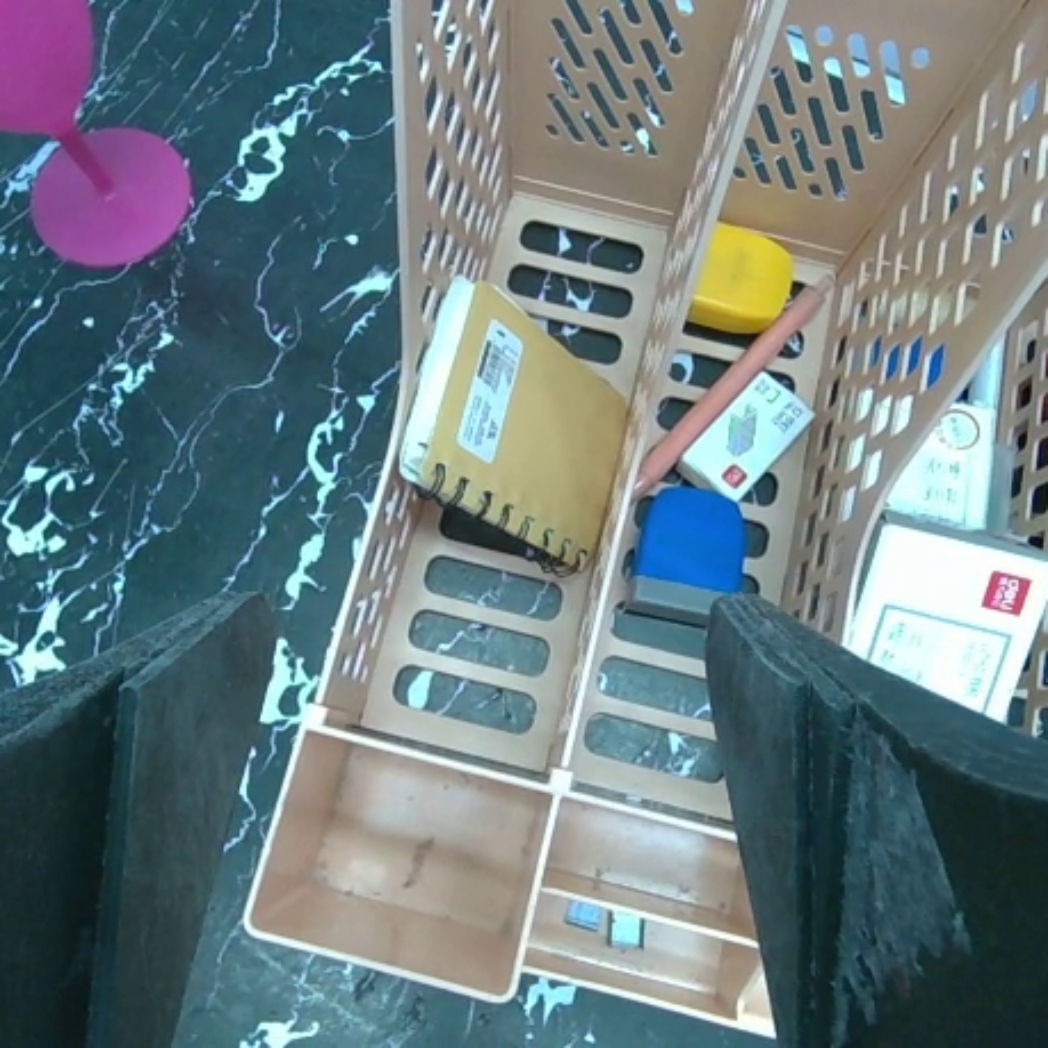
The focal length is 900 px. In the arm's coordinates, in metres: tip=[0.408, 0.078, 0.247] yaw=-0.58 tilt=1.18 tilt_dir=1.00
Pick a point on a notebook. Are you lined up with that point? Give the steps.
Notebook: at (514, 425)
Spot straight below the gripper: (497, 716)
Gap right in the image ≈ 0.007 m
Gap up in the image ≈ 0.100 m
Image right, in the arm's axes = (cos(yaw), sin(yaw)) = (cos(-0.58), sin(-0.58)) = (0.836, -0.548)
Image up, in the arm's axes = (-sin(yaw), cos(yaw)) = (0.548, 0.836)
Move = gap right * image right + gap up * image up = 0.007 * (0.836, -0.548) + 0.100 * (0.548, 0.836) = (0.061, 0.080) m
Goal = tip + move = (0.408, 0.078) + (0.061, 0.080) = (0.469, 0.158) m
Length of the move = sqrt(0.061^2 + 0.080^2) = 0.101 m
Lined up (within 0.02 m)? 0.101 >= 0.02, so no
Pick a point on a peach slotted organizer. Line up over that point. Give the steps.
Peach slotted organizer: at (966, 133)
Spot straight below the gripper: (497, 716)
Gap right in the image ≈ 0.153 m
Gap up in the image ≈ 0.172 m
Image right, in the arm's axes = (cos(yaw), sin(yaw)) = (cos(-0.58), sin(-0.58)) = (0.836, -0.548)
Image up, in the arm's axes = (-sin(yaw), cos(yaw)) = (0.548, 0.836)
Move = gap right * image right + gap up * image up = 0.153 * (0.836, -0.548) + 0.172 * (0.548, 0.836) = (0.222, 0.060) m
Goal = tip + move = (0.408, 0.078) + (0.222, 0.060) = (0.630, 0.138) m
Length of the move = sqrt(0.222^2 + 0.060^2) = 0.230 m
Already lined up (within 0.02 m)? 0.230 >= 0.02, so no
